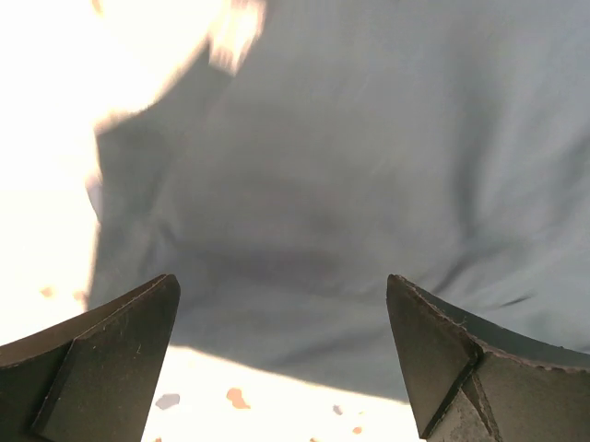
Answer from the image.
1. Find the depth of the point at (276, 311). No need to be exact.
20 cm
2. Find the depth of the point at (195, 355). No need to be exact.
20 cm
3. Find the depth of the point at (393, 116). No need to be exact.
18 cm
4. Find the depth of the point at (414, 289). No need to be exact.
12 cm
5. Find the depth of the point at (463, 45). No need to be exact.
18 cm
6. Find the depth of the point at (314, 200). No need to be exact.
19 cm
